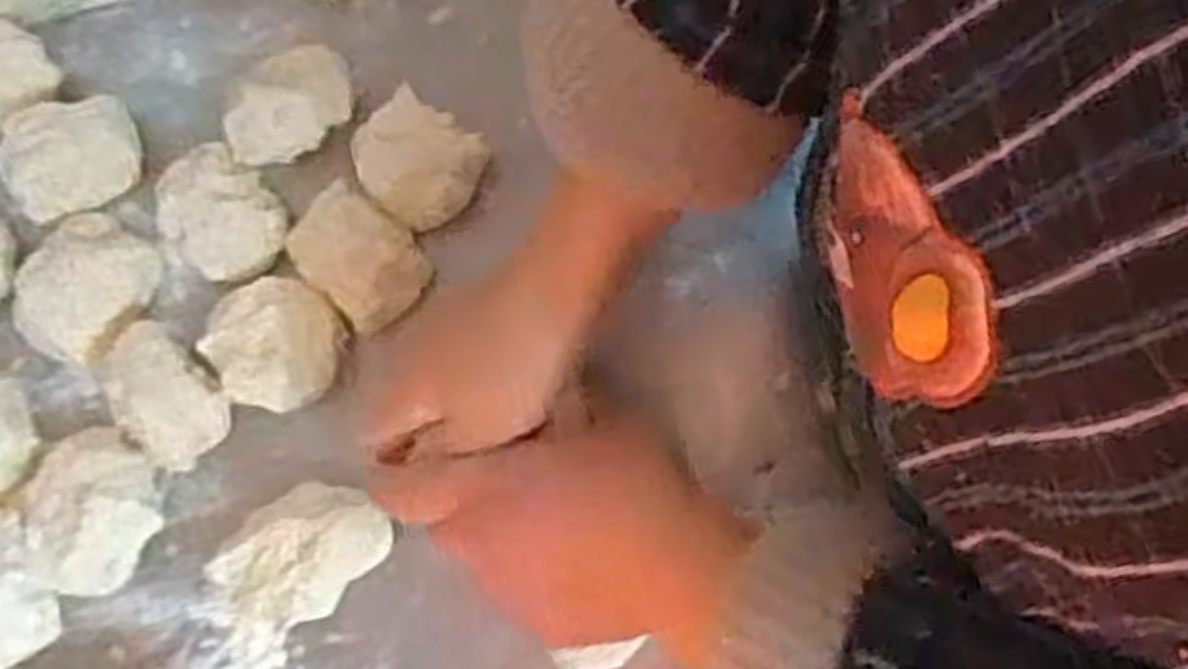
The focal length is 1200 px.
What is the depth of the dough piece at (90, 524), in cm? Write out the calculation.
Edges: (90, 427), (90, 600)
Real size ≈ 7.2 cm
Size in the image = 600 - 427 = 173 px
Distance from the camera = focal length · real size / size in the image = 1200 · 7.2 / 173 = 49.9 cm
